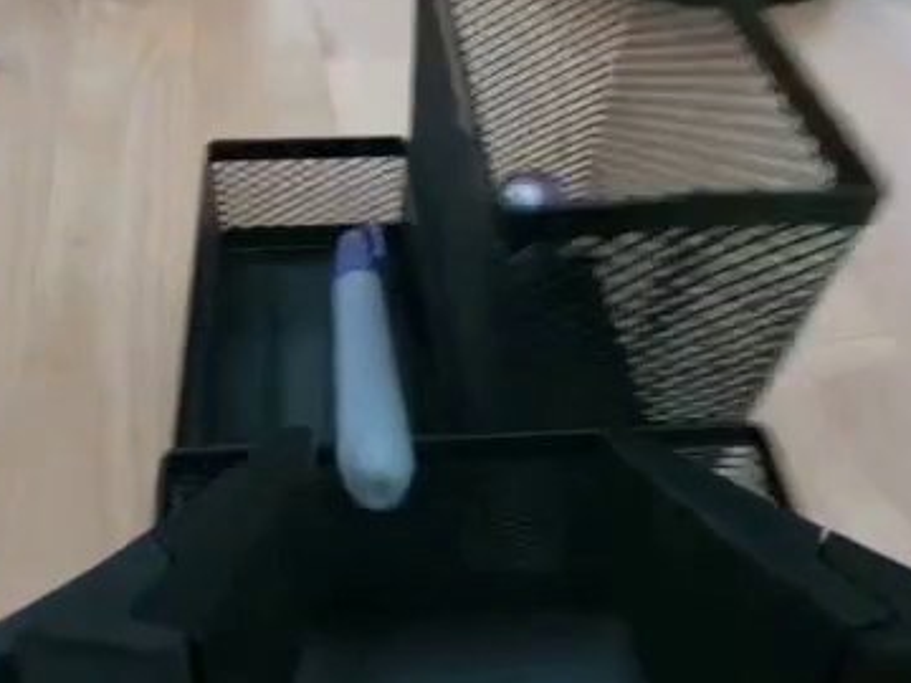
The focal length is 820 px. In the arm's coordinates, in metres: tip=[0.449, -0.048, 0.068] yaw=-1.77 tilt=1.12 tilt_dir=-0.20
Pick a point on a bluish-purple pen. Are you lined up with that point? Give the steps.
Bluish-purple pen: pixel (365, 370)
Where the gripper would land if lowered straight down: (426, 660)
Offset right in the image ≈ -0.011 m
Offset up in the image ≈ 0.025 m
Image right, in the arm's axes = (cos(yaw), sin(yaw)) = (cos(-1.77), sin(-1.77)) = (-0.198, -0.980)
Image up, in the arm's axes = (-sin(yaw), cos(yaw)) = (0.980, -0.198)
Move = offset right × image right + offset up × image up = -0.011 × (-0.198, -0.980) + 0.025 × (0.980, -0.198) = (0.027, 0.006) m
Goal = tip + move = (0.449, -0.048) + (0.027, 0.006) = (0.476, -0.042) m
Length of the move = √(0.027² + 0.006²) = 0.028 m
Lined up (within 0.02 m)? 0.028 ≥ 0.02, so no
